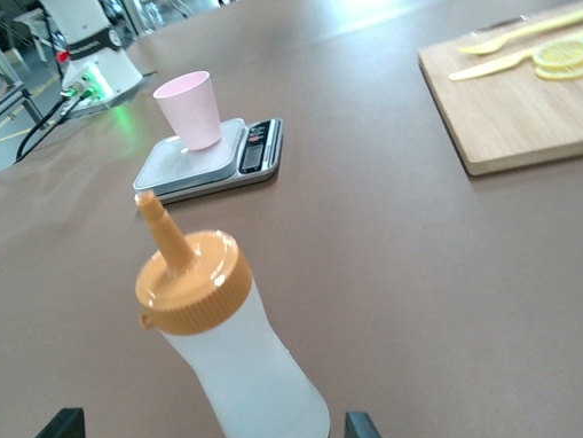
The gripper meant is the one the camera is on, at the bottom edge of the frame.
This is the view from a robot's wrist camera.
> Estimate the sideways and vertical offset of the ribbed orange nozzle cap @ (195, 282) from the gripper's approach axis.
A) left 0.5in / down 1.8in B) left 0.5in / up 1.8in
B
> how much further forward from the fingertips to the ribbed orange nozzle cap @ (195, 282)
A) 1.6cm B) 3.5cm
B
